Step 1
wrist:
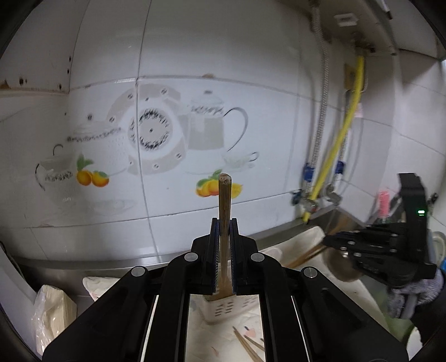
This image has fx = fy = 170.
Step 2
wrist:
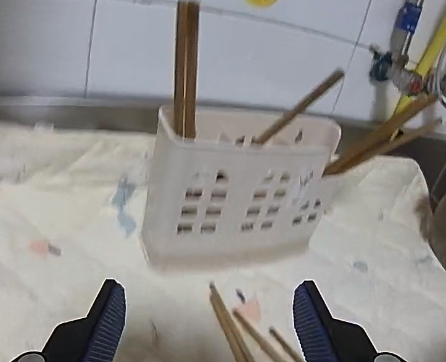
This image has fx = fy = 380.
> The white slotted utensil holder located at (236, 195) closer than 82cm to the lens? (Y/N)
Y
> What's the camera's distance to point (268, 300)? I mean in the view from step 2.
Somewhere near 35cm.
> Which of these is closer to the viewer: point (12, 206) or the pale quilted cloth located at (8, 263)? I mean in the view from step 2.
Pretty sure it's the pale quilted cloth located at (8, 263).
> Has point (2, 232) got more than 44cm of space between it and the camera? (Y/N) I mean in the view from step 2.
N
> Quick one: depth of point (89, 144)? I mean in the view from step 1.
Roughly 21cm from the viewpoint.
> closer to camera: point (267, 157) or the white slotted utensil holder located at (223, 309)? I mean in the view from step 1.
The white slotted utensil holder located at (223, 309), I think.
